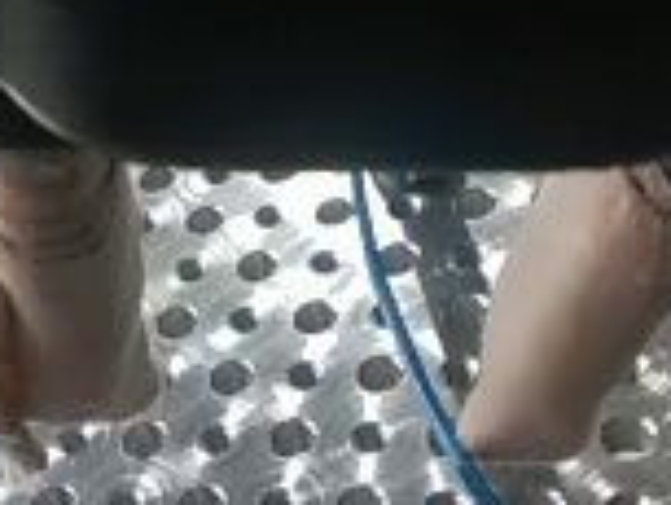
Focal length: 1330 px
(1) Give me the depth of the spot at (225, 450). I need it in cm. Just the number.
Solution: 23.3
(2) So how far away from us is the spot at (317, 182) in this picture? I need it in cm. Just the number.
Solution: 27.7
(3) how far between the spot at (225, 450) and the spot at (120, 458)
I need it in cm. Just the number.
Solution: 2.0
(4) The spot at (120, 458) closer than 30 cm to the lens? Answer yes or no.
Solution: yes
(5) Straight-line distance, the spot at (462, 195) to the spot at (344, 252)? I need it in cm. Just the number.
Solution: 2.6
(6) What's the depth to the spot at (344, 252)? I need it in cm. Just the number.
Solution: 26.1
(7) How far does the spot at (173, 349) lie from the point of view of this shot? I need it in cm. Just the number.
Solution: 25.3
